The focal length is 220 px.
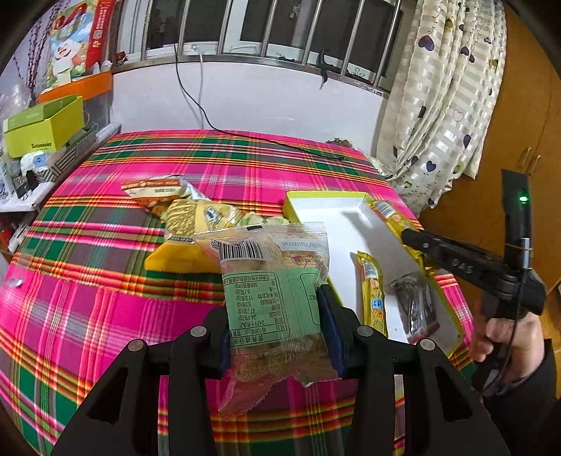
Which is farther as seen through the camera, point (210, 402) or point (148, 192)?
point (148, 192)

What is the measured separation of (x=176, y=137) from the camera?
45.9 cm

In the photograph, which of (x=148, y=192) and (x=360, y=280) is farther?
(x=360, y=280)

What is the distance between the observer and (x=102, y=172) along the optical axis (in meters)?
0.314

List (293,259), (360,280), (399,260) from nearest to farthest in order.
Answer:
(293,259)
(360,280)
(399,260)

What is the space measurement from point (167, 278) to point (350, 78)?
0.800 metres

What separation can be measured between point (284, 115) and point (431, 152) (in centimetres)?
60.5

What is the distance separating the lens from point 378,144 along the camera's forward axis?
2.407 ft

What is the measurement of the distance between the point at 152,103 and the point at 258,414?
33.73 inches

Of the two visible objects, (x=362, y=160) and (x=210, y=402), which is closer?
(x=210, y=402)

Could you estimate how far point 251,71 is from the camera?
0.547 metres

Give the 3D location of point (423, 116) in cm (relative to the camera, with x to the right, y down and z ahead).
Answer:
(53.4, -43.8, 57.3)

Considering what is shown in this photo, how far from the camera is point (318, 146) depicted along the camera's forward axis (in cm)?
55.4

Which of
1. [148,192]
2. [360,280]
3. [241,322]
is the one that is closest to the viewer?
[241,322]

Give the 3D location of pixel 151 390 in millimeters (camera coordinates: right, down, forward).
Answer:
(-45, 54, 51)

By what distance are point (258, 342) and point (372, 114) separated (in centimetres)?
86.5

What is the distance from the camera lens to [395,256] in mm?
288

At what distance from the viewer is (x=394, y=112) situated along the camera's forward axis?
23.23 inches

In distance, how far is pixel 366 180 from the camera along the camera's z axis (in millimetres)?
464

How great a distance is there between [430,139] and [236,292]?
889 millimetres

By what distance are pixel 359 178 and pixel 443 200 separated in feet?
2.362

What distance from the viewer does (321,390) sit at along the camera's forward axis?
155 mm

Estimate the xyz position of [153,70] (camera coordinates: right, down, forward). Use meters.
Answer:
(-0.424, -0.556, 0.469)
